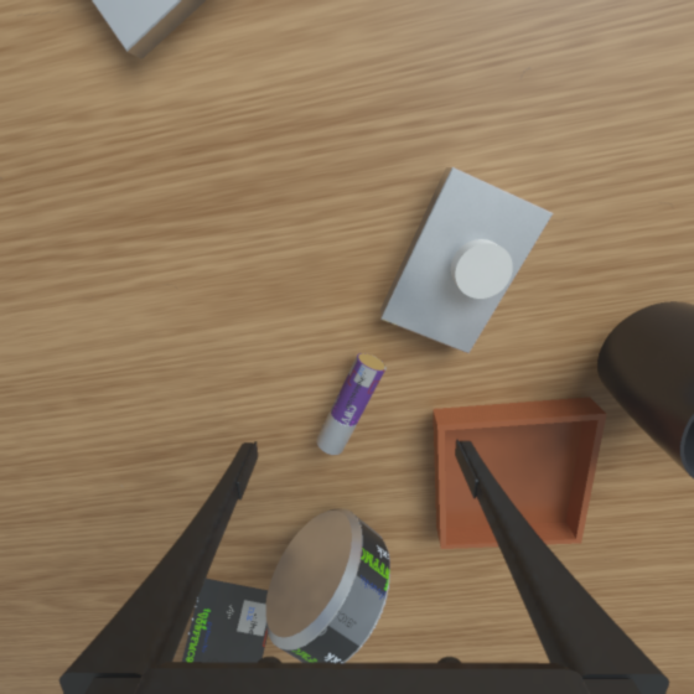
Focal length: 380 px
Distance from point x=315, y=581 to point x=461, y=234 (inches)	8.3
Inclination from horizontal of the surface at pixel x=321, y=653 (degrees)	2
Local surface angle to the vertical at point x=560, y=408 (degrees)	0
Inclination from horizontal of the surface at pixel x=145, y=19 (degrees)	0
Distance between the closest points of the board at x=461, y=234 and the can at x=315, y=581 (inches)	5.0
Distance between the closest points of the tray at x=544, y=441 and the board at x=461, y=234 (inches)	1.7
